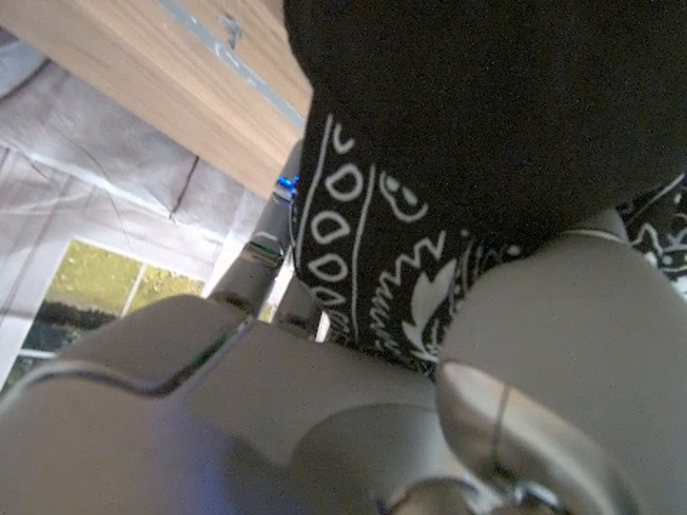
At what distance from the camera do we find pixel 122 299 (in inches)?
17.62

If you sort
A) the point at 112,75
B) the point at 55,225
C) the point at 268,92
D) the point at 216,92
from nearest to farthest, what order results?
1. the point at 268,92
2. the point at 216,92
3. the point at 112,75
4. the point at 55,225

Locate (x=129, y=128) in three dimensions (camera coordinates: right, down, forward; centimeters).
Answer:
(-26.7, -15.1, 44.6)

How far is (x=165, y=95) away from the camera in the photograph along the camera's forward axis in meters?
0.346

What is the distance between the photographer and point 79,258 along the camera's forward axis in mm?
420

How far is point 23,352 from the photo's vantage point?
39.6 centimetres

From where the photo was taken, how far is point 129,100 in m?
0.400

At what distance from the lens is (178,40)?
0.832ft

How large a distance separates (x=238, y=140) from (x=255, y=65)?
14.4 centimetres

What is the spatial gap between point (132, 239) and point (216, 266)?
107 millimetres

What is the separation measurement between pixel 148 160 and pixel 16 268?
174mm

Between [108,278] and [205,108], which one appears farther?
[108,278]

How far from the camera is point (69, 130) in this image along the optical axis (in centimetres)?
41.6

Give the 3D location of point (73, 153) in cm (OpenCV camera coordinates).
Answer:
(-31.1, -11.1, 41.8)

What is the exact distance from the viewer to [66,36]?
0.322 meters

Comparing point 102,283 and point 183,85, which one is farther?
point 102,283

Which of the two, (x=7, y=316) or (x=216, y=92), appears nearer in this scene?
(x=216, y=92)

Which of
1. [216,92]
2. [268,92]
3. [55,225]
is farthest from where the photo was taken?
[55,225]

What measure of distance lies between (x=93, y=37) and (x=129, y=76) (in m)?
0.039

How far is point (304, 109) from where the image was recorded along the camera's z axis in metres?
0.262

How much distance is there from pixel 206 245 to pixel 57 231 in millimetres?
156

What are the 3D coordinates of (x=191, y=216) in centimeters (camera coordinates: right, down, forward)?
(-21.4, -5.3, 48.8)

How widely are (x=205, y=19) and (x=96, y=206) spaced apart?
30.9cm
